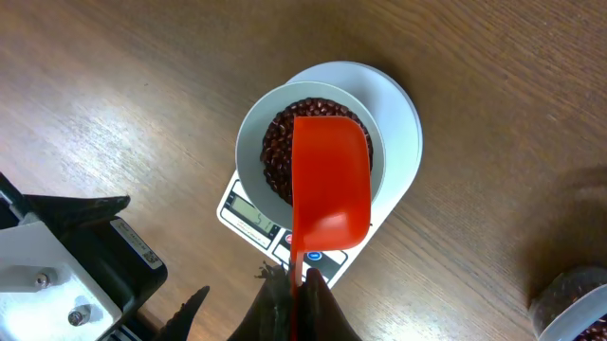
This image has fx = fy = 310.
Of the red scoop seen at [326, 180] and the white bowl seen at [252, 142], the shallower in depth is the red scoop.
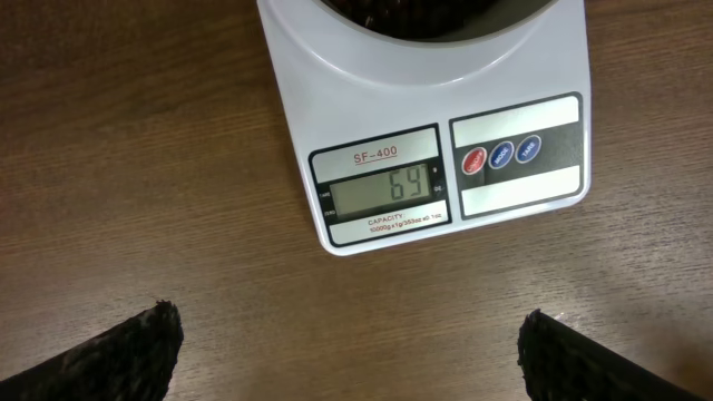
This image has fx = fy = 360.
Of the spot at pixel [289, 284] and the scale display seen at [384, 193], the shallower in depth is the scale display seen at [384, 193].
